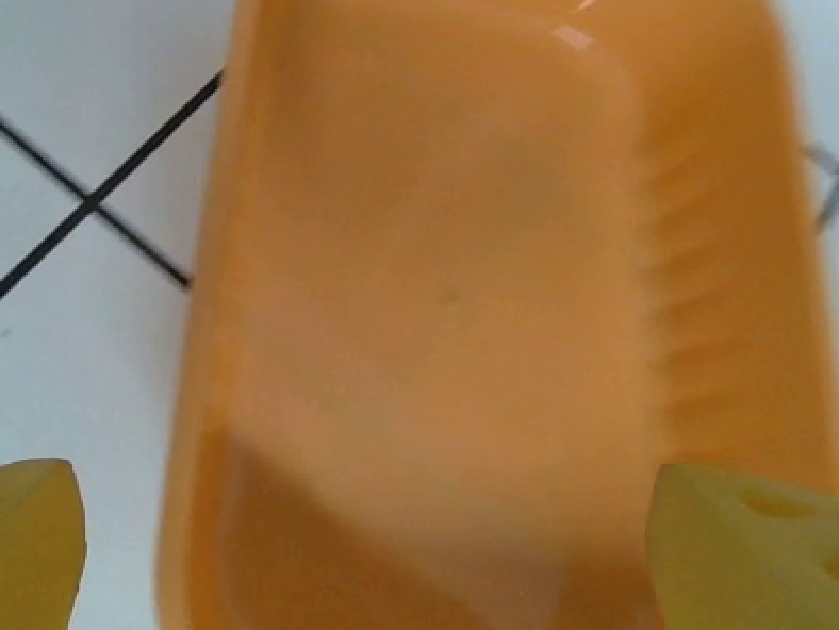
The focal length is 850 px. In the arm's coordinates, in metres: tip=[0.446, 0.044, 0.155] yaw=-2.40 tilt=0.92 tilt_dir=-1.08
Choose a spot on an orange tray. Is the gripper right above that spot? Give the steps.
Orange tray: at (512, 277)
Spot straight below the gripper: (192, 539)
Gap right in the image ≈ 0.094 m
Gap up in the image ≈ 0.078 m
Image right, in the arm's axes = (cos(yaw), sin(yaw)) = (cos(-2.40), sin(-2.40)) = (-0.737, -0.675)
Image up, in the arm's axes = (-sin(yaw), cos(yaw)) = (0.675, -0.737)
Move = gap right · image right + gap up · image up = 0.094 · (-0.737, -0.675) + 0.078 · (0.675, -0.737) = (-0.017, -0.121) m
Goal = tip + move = (0.446, 0.044) + (-0.017, -0.121) = (0.429, -0.077) m
Distance to move = √((-0.017)² + (-0.121)²) = 0.122 m
Lined up (within 0.02 m)? 0.122 ≥ 0.02, so no
